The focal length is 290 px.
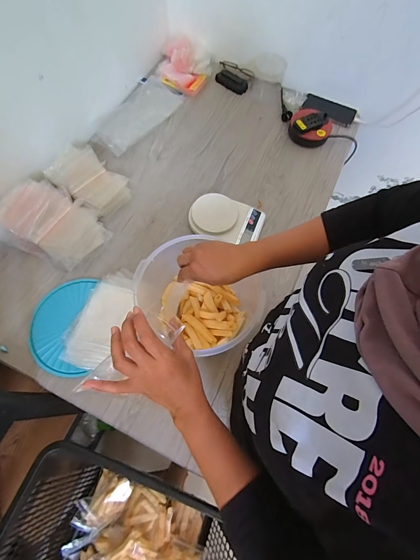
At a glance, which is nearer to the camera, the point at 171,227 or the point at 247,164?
the point at 171,227

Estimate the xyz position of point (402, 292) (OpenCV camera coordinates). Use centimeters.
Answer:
(14.3, 0.9, 21.6)

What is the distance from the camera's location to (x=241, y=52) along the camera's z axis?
3.236 ft

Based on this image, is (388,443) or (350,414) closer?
(388,443)

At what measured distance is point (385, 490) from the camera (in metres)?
0.166

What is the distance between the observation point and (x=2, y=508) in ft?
2.447

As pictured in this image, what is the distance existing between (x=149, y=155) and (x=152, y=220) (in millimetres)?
211

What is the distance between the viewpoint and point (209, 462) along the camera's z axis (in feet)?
1.198

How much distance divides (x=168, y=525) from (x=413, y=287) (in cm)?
79.0

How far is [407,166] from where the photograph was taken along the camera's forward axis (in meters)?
1.092

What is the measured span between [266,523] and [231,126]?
0.948m

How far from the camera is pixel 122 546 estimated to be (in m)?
0.647

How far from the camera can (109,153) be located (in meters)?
0.814

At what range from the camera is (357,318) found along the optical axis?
0.784ft

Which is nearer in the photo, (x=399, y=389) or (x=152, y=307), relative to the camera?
(x=399, y=389)

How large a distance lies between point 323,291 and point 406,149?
1.060 m

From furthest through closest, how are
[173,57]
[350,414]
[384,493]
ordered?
[173,57], [350,414], [384,493]

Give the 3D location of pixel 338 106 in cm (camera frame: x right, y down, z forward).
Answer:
(42.0, -56.7, 95.7)

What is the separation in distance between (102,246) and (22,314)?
0.226 meters

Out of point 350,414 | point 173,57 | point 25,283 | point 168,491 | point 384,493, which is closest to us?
point 384,493

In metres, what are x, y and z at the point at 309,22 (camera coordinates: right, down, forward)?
(0.282, -0.728, 0.828)

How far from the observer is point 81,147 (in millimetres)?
742

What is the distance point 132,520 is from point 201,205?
0.755m
